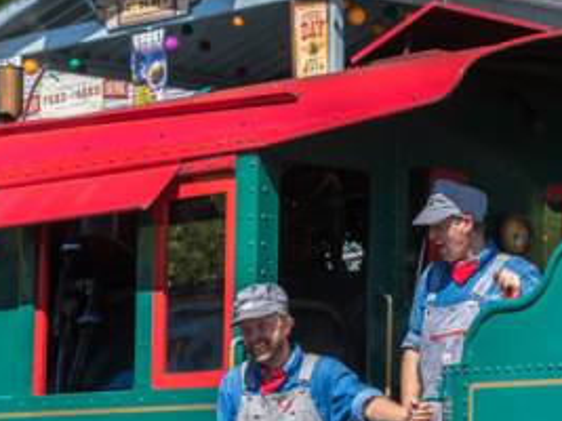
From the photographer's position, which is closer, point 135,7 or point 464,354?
point 464,354

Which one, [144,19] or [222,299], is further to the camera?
[144,19]

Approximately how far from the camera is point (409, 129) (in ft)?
23.1

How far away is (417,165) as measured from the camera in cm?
703

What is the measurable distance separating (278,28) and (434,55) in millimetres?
11729

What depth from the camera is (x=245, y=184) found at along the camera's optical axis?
6.61 meters

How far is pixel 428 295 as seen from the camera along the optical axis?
644 centimetres

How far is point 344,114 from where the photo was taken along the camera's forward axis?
21.0 feet

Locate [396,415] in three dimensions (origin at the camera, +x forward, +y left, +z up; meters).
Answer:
(6.09, -0.38, -0.68)

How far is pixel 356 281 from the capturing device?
6980mm

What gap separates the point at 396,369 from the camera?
6.88 meters

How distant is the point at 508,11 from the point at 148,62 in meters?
3.50

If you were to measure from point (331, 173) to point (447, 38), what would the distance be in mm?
891

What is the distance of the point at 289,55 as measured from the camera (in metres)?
19.1

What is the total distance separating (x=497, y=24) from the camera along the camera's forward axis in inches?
287

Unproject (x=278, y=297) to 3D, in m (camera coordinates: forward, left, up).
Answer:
(6.23, 0.01, -0.30)

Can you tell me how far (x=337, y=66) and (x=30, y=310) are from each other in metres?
8.81

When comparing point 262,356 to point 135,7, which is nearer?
point 262,356

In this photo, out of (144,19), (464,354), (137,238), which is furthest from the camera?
(144,19)

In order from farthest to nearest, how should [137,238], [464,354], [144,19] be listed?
[144,19] > [137,238] > [464,354]

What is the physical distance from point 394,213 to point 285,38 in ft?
39.2

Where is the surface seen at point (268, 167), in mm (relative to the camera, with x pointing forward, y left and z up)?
(6611, 44, 153)

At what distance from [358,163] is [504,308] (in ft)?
4.12
